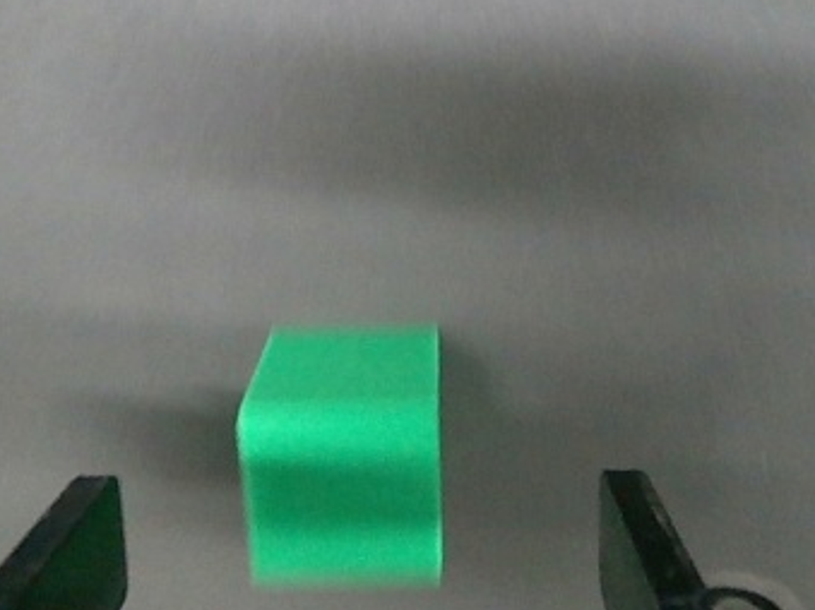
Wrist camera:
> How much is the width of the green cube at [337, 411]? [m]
It's about 0.032 m across.
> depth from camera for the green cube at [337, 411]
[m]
I'd say 0.154 m.
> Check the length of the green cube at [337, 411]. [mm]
It's 47 mm long.
